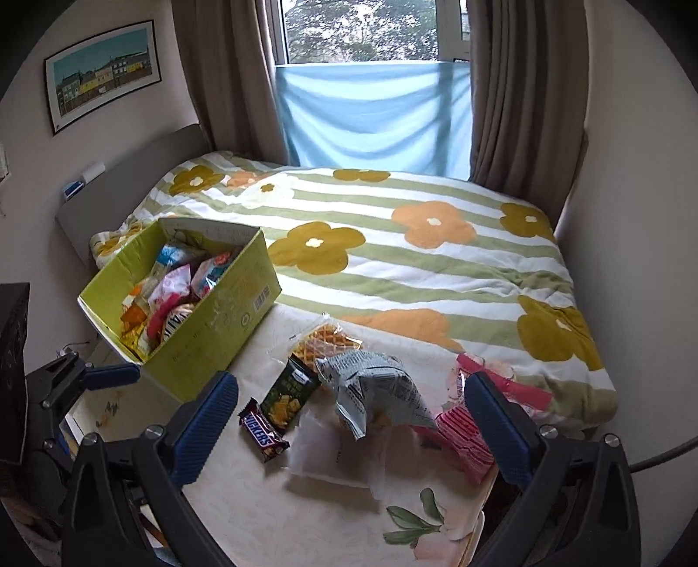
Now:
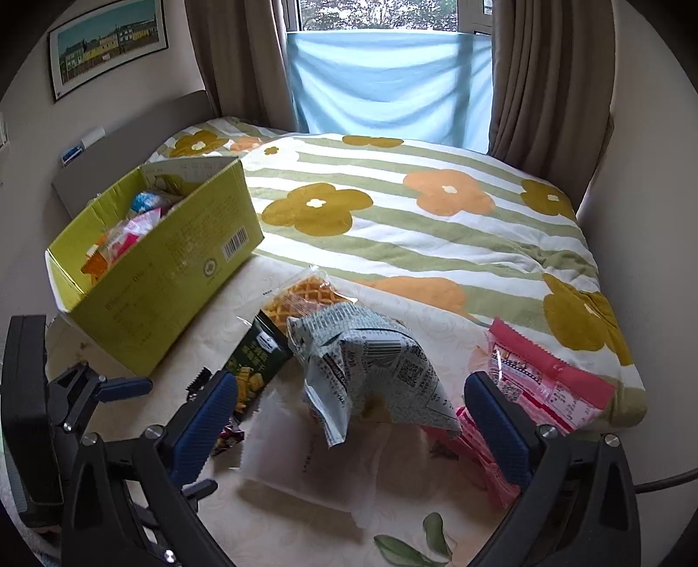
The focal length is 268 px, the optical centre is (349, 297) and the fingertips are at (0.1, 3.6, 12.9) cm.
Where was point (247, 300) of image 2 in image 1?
[276, 343]
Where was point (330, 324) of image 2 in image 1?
[349, 365]
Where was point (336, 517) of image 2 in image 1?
[359, 495]
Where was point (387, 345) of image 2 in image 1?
[386, 377]
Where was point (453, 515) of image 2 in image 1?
[441, 489]
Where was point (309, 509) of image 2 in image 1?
[339, 491]
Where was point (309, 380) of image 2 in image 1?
[339, 402]
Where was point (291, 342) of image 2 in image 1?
[321, 376]
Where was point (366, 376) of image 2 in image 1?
[374, 395]
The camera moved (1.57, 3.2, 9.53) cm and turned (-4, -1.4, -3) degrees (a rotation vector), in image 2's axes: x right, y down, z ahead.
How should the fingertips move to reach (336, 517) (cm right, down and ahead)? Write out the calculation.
Match in image 1: (359, 495)
Lens distortion: noticeable, but triangulation still works here
Without the rotation = (359, 495) rotated by (4, 1.4, 3) degrees = (356, 468)
Parallax in y = 468 − 517 = -49 px
Pixels from centre = 468 − 297 = 171 px
Depth = (focal length × move down − pixels from centre × move ahead) / parallax = (268 × 3.2 − 171 × 9.53) / (-49) = (857.6 − 1629.63) / (-49) = -772.03 / (-49) = 15.8 cm
Right of the camera ≈ -1.1 cm
Down from the camera ≈ 17.3 cm
Offset = (right, down, depth) − fingertips = (-1.1, 17.3, 15.8) − (0.1, 3.6, 12.9) = (-1.2, 13.7, 2.9) cm
Is that point where the fingertips would close? no
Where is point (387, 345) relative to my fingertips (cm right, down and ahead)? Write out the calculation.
Match in image 1: (386, 377)
Lens distortion: too large to triangulate
Estimated depth ≈ 15.5 cm
Right of the camera = (x − centre x) × depth / focal length = (387 − 349) × 15.5 / 268 = 2.2 cm
Down from the camera = (y − centre y) × depth / focal length = (345 − 297) × 15.5 / 268 = 2.8 cm
Offset = (right, down, depth) − fingertips = (2.2, 2.8, 15.5) − (0.1, 3.6, 12.9) = (2.1, -0.8, 2.6) cm
Is that point where the fingertips would close? no
